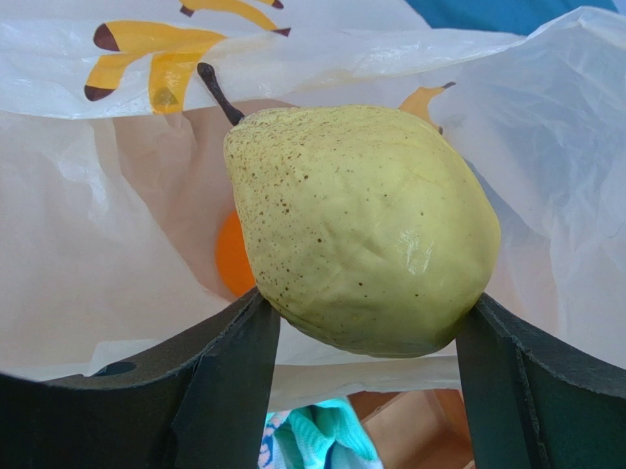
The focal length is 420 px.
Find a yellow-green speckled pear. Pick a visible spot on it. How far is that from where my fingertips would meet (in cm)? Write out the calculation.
Where the fingertips would meet: at (368, 292), depth ≈ 14.9 cm
Yellow-green speckled pear: at (369, 225), depth ≈ 9.5 cm
Ahead = object depth - fingertip depth = 9.5 - 14.9 = -5.4 cm
Right of the fingertips ≈ 0.0 cm
Down from the fingertips ≈ -2.2 cm
Straight-line distance = √(ahead² + right² + down²) = √((-5.4)² + 0.0² + (-2.2)²) = 5.8 cm
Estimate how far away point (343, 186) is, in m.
0.098
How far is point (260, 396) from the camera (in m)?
0.117
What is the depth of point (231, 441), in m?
0.092
